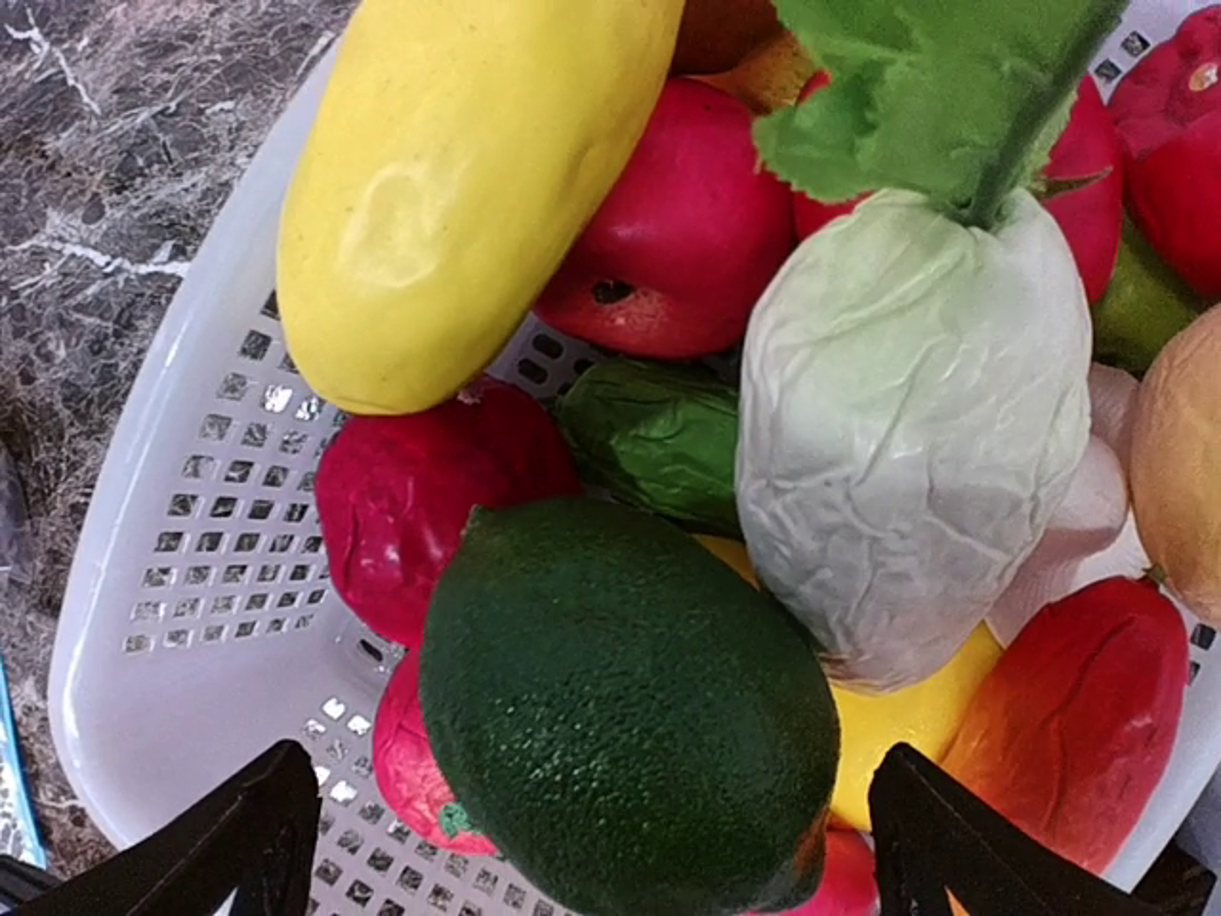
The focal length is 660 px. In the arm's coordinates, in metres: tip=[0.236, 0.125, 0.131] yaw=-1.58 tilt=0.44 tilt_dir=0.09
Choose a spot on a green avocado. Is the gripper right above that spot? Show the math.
Green avocado: at (611, 668)
Going straight down, the gripper lands at: (595, 791)
Error right in the picture ≈ 0.003 m
Error up in the picture ≈ 0.024 m
Picture right, in the arm's axes = (cos(yaw), sin(yaw)) = (cos(-1.58), sin(-1.58)) = (-0.009, -1.000)
Picture up, in the arm's axes = (-sin(yaw), cos(yaw)) = (1.000, -0.009)
Move = error right × picture right + error up × picture up = 0.003 × (-0.009, -1.000) + 0.024 × (1.000, -0.009) = (0.024, -0.003) m
Target = tip + move = (0.236, 0.125) + (0.024, -0.003) = (0.260, 0.122) m
Length of the move = √(0.024² + (-0.003)²) = 0.024 m
Lined up (within 0.02 m)? 0.024 ≥ 0.02, so no
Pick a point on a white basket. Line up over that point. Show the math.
White basket: at (174, 632)
Going straight down, the gripper lands at: (595, 791)
Error right in the picture ≈ -0.114 m
Error up in the picture ≈ 0.007 m
Picture right, in the arm's axes = (cos(yaw), sin(yaw)) = (cos(-1.58), sin(-1.58)) = (-0.009, -1.000)
Picture up, in the arm's axes = (-sin(yaw), cos(yaw)) = (1.000, -0.009)
Move = error right × picture right + error up × picture up = -0.114 × (-0.009, -1.000) + 0.007 × (1.000, -0.009) = (0.008, 0.114) m
Target = tip + move = (0.236, 0.125) + (0.008, 0.114) = (0.244, 0.239) m
Length of the move = √(0.008² + 0.114²) = 0.114 m
Lined up before moving (within 0.02 m)? 0.114 ≥ 0.02, so no
